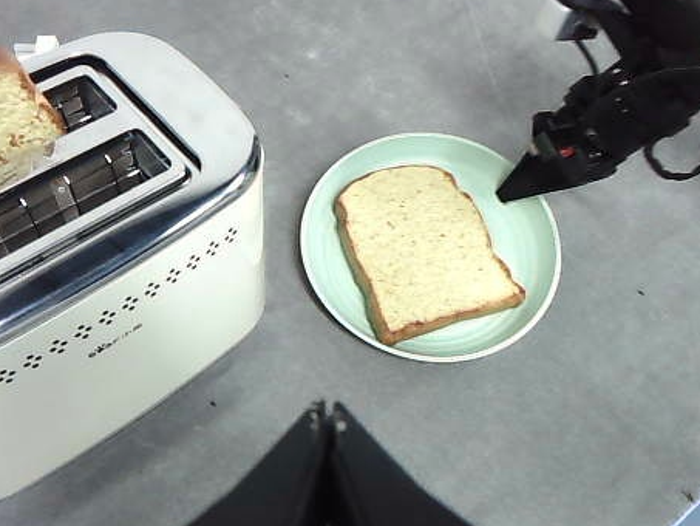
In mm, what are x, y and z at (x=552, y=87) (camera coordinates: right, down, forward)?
(199, -173, 708)

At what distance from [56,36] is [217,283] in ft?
1.39

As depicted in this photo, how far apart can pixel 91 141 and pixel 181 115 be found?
5.0 cm

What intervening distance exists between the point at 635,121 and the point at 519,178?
109mm

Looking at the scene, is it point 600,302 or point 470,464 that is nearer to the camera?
point 470,464

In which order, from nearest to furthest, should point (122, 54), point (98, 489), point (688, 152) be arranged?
point (122, 54) → point (98, 489) → point (688, 152)

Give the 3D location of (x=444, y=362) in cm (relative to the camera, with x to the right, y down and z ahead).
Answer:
(6.8, 7.2, 50.9)

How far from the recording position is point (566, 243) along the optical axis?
598mm

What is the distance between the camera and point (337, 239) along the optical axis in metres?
0.58

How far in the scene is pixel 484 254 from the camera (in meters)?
0.56

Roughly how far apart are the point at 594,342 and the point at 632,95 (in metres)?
0.18

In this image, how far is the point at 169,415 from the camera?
0.48 meters

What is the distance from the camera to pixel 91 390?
393 millimetres

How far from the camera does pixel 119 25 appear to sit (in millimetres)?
709

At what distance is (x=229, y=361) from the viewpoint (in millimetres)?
509

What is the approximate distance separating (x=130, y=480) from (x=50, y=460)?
0.185 ft

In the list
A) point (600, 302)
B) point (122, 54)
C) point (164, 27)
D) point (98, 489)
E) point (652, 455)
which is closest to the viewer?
point (122, 54)

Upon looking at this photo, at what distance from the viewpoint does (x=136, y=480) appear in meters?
0.46

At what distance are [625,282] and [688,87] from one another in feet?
0.57

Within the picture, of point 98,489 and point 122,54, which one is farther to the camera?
point 98,489

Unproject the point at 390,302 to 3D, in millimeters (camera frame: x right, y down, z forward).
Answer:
(30, 30, 524)

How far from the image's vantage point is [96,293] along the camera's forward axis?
13.15 inches

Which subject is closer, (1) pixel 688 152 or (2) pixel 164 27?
(1) pixel 688 152
